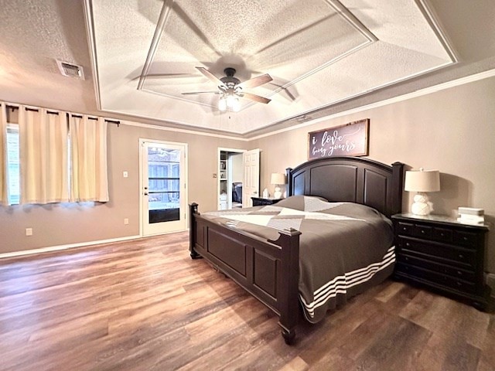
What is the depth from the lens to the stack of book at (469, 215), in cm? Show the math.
Edges: (457, 214), (484, 216)
True size across the view ≈ 28.7 cm
Size in the image = √((484 − 457)² + (216 − 214)²) = 27 px
Focal length ≈ 210 px
Distance from the camera = focal length × true size ÷ size in the image = 210 × 28.7 ÷ 27 = 223.2 cm
